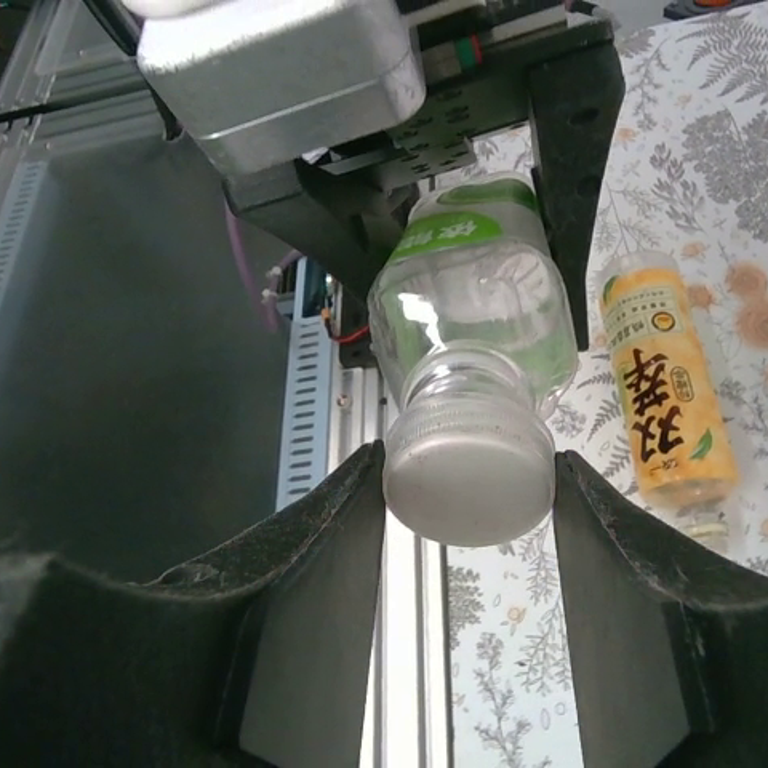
(1) For an arm entering from the left edge of the camera's view, which of the yellow label at <666, 392> or the aluminium rail at <400, 656> is first in line?
Solution: the aluminium rail
(2) To swap the aluminium rail at <400, 656> and the yellow label at <666, 392>, which way should someone at the camera slide the yellow label at <666, 392>, left or right?
Solution: left
(3) When painting this scene from back to front, would the yellow label at <666, 392> be painted after the white cap at <469, 464>?
Solution: no
